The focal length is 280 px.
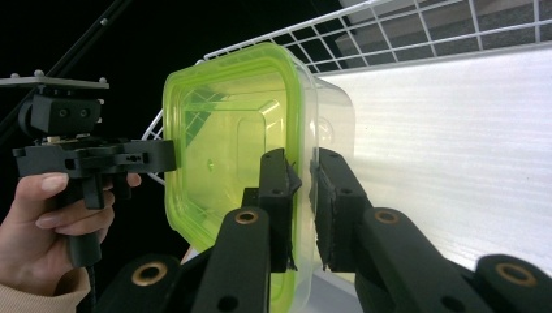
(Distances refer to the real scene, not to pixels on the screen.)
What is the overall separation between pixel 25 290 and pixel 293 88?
307mm

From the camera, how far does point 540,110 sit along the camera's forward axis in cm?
30.1

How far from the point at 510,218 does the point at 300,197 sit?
28.5 centimetres

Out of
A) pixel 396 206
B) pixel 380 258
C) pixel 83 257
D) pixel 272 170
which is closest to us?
pixel 380 258

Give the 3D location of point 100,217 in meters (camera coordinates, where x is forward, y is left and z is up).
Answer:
(0.247, 0.153, -0.053)

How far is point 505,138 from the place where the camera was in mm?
308

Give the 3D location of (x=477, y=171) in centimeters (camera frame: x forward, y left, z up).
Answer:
(31.2, -22.4, -1.7)

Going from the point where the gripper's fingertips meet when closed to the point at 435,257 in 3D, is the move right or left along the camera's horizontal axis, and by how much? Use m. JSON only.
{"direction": "right", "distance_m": 0.022}

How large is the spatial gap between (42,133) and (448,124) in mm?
428

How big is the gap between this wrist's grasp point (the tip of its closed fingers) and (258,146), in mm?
68

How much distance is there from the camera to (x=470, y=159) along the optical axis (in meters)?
0.32

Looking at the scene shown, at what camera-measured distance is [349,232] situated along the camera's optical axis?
7.5 cm

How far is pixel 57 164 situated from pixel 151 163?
0.207 ft

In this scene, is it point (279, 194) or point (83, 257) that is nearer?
point (279, 194)

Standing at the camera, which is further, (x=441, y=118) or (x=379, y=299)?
(x=441, y=118)

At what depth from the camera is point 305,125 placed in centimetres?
9.8

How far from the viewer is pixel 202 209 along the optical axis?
0.21 metres

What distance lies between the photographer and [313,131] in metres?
0.10

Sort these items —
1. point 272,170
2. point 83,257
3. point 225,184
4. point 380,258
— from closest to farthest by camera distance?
point 380,258 < point 272,170 < point 225,184 < point 83,257

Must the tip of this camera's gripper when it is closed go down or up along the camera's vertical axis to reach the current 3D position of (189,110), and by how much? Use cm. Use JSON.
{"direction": "up", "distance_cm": 4.1}

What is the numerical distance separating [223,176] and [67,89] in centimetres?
15.6

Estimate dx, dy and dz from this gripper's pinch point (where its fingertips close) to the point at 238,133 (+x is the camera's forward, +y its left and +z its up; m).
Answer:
(0.072, 0.033, 0.021)

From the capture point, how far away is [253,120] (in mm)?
177

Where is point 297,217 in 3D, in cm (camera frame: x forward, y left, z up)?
(9.7, -0.8, -2.1)

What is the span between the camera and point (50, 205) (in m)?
0.22

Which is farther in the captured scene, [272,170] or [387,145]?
[387,145]
